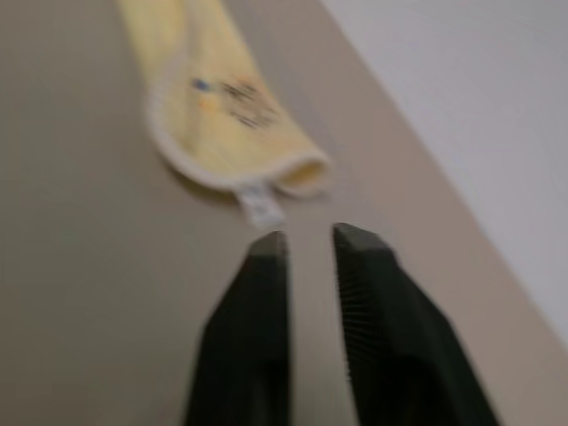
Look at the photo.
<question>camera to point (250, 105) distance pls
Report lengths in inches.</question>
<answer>about 12.0 inches</answer>
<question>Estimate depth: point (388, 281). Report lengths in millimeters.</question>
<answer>about 69 millimeters</answer>
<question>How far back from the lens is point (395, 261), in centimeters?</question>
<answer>about 7.4 centimeters</answer>
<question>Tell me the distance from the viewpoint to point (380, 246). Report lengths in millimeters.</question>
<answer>about 78 millimeters</answer>
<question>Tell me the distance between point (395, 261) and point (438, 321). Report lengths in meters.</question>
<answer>about 0.013 meters</answer>
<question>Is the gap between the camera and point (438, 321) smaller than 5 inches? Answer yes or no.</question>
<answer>yes</answer>
